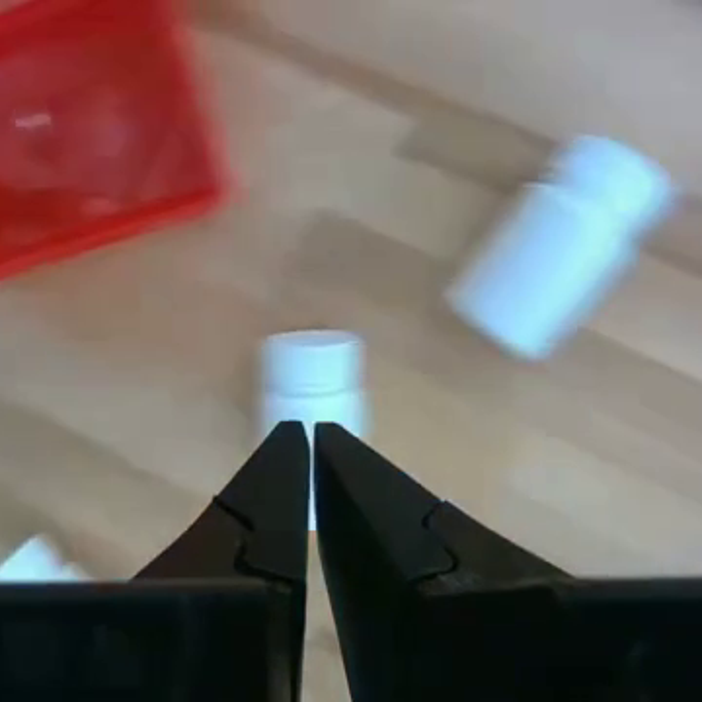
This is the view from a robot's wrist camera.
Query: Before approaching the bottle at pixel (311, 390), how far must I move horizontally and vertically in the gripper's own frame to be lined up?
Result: You'd move 0.7 cm to the right and 4.0 cm down.
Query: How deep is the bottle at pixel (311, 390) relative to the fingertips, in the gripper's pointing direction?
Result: 11.3 cm ahead.
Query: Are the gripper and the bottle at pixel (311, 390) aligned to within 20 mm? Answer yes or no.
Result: no
